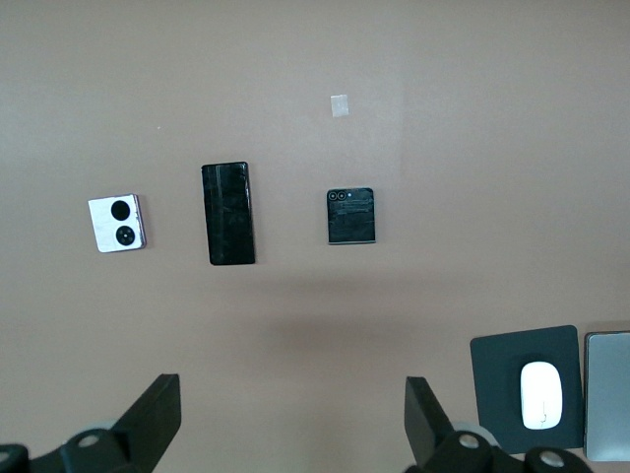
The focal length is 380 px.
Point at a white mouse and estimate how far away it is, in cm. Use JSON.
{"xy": [540, 394], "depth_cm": 57.7}
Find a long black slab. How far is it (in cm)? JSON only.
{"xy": [229, 214], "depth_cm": 58.9}
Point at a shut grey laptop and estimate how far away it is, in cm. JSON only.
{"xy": [608, 394], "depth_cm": 58.2}
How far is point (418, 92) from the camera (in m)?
0.550
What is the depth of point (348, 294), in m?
0.599
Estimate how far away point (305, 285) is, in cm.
60.2
